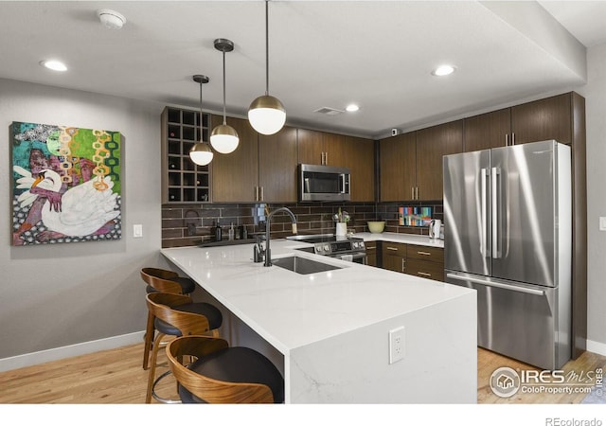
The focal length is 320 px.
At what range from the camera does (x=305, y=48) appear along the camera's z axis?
2080 millimetres

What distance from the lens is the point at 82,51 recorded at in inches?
81.7

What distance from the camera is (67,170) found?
2.70 m

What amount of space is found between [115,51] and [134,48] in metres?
0.15

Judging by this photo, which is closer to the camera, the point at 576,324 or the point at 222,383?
the point at 222,383

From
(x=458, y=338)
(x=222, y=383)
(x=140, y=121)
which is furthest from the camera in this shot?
(x=140, y=121)

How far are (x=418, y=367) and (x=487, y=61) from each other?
6.91ft

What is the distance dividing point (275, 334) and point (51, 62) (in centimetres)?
248

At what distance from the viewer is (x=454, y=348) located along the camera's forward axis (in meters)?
1.44

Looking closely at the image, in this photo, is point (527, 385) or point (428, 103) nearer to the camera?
point (527, 385)

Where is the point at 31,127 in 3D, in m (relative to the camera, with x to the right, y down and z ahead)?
(-2.17, -0.69, 2.58)

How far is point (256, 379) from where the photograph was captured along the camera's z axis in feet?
4.04

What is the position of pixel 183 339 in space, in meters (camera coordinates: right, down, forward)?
(-0.50, 0.53, 1.36)

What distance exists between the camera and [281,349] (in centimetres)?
101

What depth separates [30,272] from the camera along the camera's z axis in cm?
262

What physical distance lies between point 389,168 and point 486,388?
9.15 ft

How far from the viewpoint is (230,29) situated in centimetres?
185

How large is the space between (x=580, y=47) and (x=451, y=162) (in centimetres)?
131

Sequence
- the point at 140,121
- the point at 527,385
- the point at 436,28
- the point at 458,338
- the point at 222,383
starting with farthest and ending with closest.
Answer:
the point at 140,121 → the point at 527,385 → the point at 436,28 → the point at 458,338 → the point at 222,383

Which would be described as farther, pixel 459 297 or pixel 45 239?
pixel 45 239

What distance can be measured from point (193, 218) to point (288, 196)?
3.47 ft

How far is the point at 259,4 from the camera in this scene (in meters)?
1.62

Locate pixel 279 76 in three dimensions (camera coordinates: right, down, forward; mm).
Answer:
(-181, -1070, 2523)
